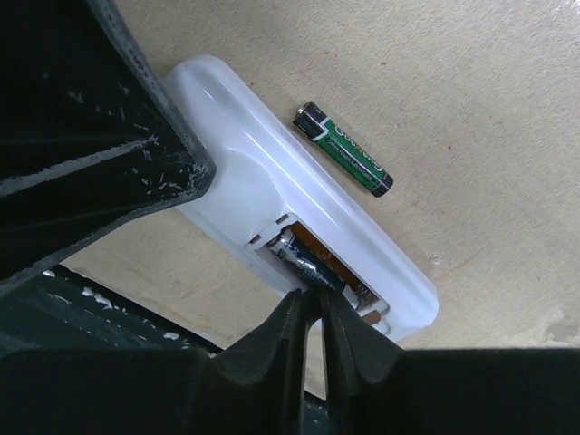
Q1. Need depth of the spot at pixel (x=142, y=330) from the camera.
A1. 183 mm.

Q2. If I'm looking through this camera, how far away is the spot at pixel (x=413, y=279)?
A2. 144 mm.

Q3. Give me the range from the camera to the spot at pixel (x=276, y=231).
A3. 135 mm.

Q4. Say how far the spot at pixel (x=132, y=101) is from the spot at pixel (x=429, y=19).
A4. 99 mm.

